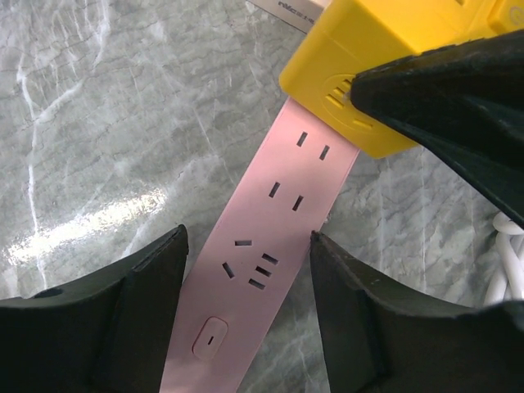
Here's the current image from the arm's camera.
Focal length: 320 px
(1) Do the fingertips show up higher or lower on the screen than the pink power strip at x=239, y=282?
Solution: In the image, the fingertips appear higher than the pink power strip at x=239, y=282.
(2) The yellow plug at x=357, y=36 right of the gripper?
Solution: yep
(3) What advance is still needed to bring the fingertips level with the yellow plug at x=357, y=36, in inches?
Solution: About 0.5 in along the axis.
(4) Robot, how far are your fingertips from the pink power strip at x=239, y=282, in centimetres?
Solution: 2.1 cm in a straight line.
